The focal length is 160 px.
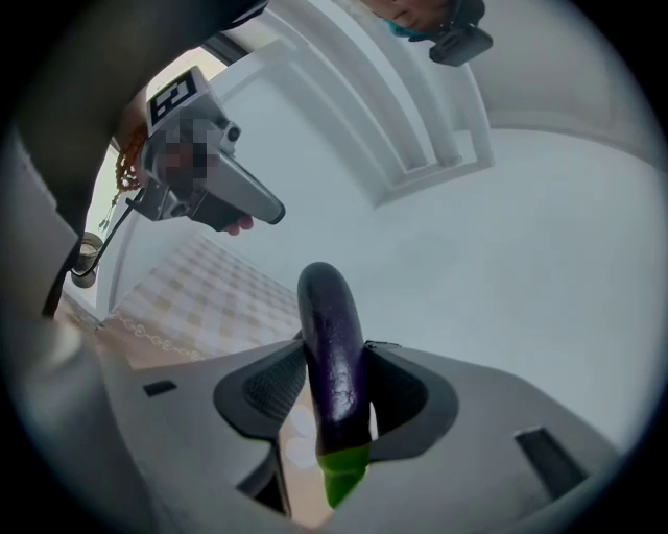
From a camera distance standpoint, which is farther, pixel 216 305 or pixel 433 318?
pixel 433 318

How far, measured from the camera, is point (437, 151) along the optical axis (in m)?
0.676

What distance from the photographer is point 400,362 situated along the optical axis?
0.071 metres

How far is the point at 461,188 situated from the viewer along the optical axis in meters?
0.573

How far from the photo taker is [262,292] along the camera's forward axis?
0.588 metres

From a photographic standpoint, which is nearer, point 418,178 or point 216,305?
point 216,305

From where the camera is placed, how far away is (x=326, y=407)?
0.249 ft

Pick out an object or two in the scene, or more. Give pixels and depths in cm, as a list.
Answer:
- dark purple eggplant (332,360): 9.1 cm

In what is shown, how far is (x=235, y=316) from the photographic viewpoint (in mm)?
363

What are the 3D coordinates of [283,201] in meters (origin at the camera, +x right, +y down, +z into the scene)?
(-0.243, -0.295, 0.696)

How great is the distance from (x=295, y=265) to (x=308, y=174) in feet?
1.543

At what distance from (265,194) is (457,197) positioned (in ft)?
2.598

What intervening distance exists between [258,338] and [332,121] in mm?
986

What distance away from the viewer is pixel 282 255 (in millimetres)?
783

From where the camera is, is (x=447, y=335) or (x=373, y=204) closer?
(x=447, y=335)

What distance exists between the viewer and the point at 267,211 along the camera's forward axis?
0.124 metres

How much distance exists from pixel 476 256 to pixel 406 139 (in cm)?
84.7

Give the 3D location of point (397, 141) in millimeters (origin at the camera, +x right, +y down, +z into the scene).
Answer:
(402, -795, 826)
